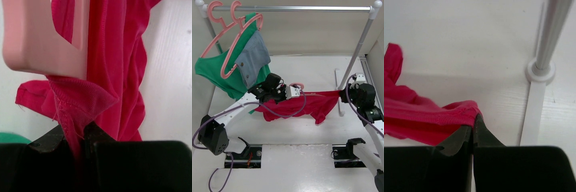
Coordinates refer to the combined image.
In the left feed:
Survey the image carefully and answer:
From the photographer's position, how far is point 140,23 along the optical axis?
238 millimetres

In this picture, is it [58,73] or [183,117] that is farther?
[183,117]

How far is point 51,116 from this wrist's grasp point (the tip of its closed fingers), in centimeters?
18.1

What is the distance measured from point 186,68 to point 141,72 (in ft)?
0.224

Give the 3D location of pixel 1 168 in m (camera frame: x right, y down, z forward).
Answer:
(-0.018, 0.014, 0.029)

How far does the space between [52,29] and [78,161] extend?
6.7cm

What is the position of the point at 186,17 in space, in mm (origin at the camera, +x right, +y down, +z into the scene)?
(139, -120, 250)

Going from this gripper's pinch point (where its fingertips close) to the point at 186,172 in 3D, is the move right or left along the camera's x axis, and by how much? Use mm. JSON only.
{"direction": "right", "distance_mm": 33}

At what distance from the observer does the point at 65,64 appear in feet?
0.254

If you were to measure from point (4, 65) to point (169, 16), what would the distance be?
330mm

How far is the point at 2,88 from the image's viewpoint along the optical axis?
337mm

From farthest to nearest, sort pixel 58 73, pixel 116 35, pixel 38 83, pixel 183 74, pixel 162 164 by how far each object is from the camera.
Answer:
pixel 38 83 > pixel 183 74 > pixel 116 35 > pixel 58 73 > pixel 162 164

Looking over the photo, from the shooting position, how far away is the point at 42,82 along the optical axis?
0.307 meters

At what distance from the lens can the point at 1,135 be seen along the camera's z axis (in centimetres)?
31.8

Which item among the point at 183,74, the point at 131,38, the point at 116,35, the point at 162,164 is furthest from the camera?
the point at 183,74

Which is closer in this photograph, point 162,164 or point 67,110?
point 162,164

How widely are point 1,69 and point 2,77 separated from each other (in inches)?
0.74

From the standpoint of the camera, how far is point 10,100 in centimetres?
33.5

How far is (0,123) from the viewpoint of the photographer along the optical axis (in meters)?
0.348

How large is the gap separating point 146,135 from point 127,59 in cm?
13.8

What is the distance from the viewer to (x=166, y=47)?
0.852ft

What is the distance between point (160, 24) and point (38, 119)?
288 mm

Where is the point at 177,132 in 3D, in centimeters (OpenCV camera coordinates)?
(13.7, 6.2, 27.0)

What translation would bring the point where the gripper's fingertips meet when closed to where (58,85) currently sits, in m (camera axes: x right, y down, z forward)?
(-0.005, -0.024, -0.064)

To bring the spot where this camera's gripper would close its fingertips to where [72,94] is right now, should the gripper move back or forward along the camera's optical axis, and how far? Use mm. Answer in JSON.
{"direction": "back", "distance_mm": 58}

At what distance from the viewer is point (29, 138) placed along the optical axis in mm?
334

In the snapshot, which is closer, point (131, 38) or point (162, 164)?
point (162, 164)
